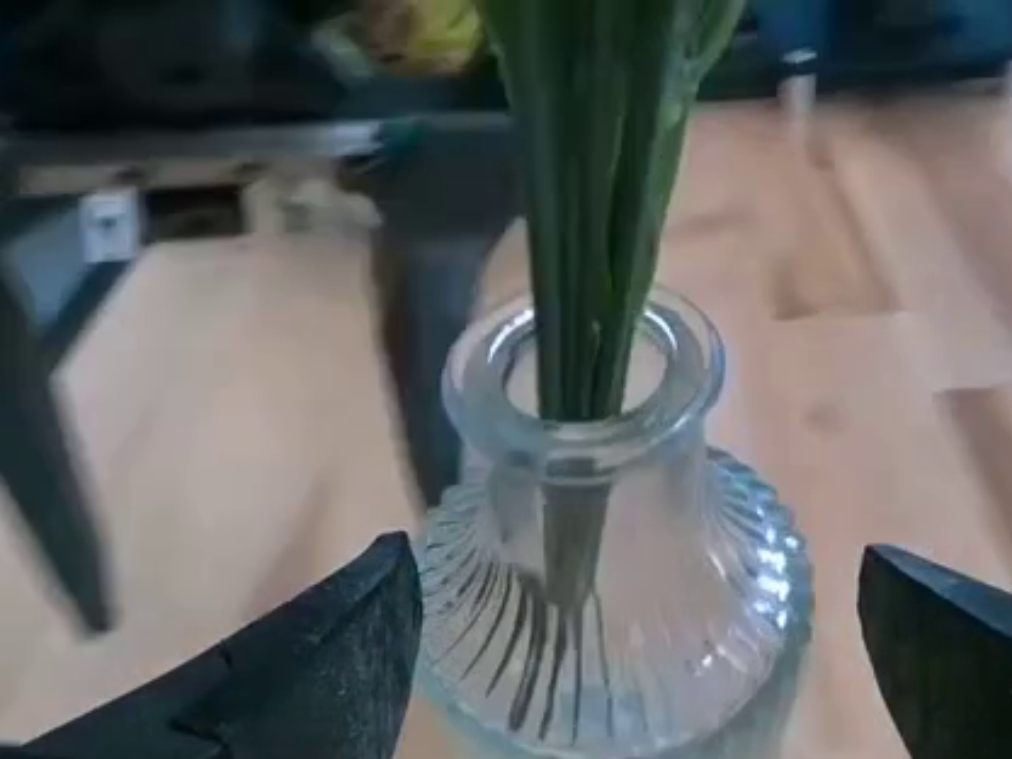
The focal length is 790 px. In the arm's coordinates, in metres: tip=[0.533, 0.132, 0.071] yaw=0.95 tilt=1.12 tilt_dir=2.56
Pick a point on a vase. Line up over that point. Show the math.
Vase: pixel (612, 655)
Spot straight below the gripper: (651, 570)
Error right in the picture ~ -0.006 m
Error up in the picture ~ -0.009 m
Picture right, in the arm's axes = (cos(yaw), sin(yaw)) = (cos(0.95), sin(0.95)) = (0.582, 0.813)
Picture up, in the arm's axes = (-sin(yaw), cos(yaw)) = (-0.813, 0.582)
Move = error right * picture right + error up * picture up = -0.006 * (0.582, 0.813) + (-0.009) * (-0.813, 0.582) = (0.004, -0.010) m
Target = tip + move = (0.533, 0.132) + (0.004, -0.010) = (0.537, 0.122) m
Distance to move = sqrt(0.004**2 + (-0.010)**2) = 0.011 m
Already lined up (within 0.02 m)? 0.011 < 0.02, so yes
